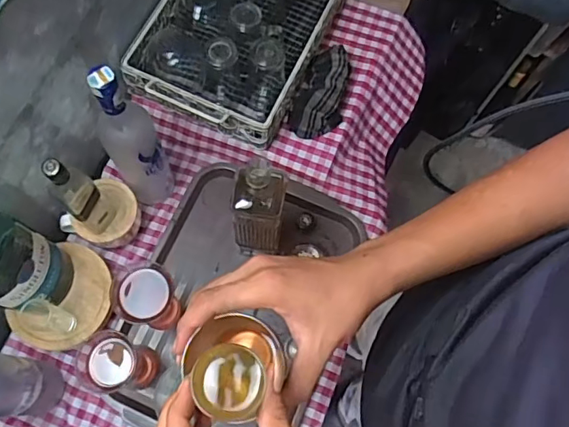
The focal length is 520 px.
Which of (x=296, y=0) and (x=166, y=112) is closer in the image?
(x=166, y=112)

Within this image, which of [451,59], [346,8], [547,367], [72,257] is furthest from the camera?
[451,59]

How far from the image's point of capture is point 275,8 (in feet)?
3.08

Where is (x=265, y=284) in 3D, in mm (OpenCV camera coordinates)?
(-15, 51, 372)

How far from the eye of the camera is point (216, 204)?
2.864 feet

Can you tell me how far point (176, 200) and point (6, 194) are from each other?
27.0 centimetres

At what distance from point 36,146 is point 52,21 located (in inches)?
6.87

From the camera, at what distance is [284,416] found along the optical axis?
33.2 centimetres

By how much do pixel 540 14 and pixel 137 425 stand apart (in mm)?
1132

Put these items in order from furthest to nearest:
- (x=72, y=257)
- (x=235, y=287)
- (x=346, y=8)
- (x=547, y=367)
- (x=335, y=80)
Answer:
(x=346, y=8)
(x=335, y=80)
(x=72, y=257)
(x=235, y=287)
(x=547, y=367)

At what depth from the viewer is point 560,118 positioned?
172.9 centimetres

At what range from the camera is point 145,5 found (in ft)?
2.65

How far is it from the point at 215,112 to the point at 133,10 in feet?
0.66

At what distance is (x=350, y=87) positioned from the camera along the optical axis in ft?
2.93

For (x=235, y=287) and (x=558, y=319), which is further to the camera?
(x=235, y=287)

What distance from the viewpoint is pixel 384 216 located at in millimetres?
881

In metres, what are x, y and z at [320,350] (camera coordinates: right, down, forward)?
(0.025, 0.101, 0.385)

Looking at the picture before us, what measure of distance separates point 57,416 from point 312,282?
0.57m

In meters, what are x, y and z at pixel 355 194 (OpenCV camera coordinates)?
(0.116, -0.032, 0.872)

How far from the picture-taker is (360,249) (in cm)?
42.5

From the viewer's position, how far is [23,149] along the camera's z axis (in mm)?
674

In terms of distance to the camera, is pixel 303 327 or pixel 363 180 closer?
pixel 303 327

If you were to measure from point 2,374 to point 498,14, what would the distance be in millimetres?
1195
